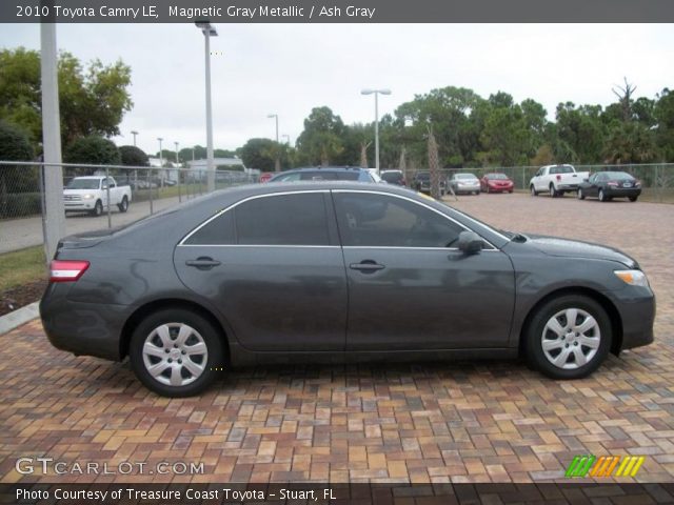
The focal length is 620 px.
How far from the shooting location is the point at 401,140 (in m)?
79.4

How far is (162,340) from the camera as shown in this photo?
4414 millimetres

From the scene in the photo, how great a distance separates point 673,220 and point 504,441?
1699 centimetres

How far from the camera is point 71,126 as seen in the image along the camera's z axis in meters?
37.4

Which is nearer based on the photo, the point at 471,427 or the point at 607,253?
the point at 471,427

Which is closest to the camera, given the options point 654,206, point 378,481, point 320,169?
point 378,481

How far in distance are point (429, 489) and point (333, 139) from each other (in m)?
52.2

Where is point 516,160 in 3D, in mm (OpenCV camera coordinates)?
(16532, -8484, 57250)

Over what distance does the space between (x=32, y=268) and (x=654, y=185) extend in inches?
1108

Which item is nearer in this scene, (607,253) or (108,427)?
(108,427)

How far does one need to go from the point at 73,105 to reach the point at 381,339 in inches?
1433

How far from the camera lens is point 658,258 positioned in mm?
10570

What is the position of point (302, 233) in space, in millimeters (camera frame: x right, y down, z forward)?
(-253, -144, 4594)

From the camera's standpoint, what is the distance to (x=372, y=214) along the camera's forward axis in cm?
465

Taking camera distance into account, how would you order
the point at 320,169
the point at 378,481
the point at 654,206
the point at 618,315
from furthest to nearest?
1. the point at 654,206
2. the point at 320,169
3. the point at 618,315
4. the point at 378,481

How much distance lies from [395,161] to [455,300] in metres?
76.1

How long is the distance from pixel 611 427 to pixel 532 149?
191 feet

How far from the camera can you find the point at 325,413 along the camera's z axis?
4203 millimetres

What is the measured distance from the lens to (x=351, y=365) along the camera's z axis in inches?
204

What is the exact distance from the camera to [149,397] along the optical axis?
14.9 ft

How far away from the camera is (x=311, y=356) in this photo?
14.8 ft

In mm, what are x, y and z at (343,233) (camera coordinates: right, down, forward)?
(51, -144, 4590)
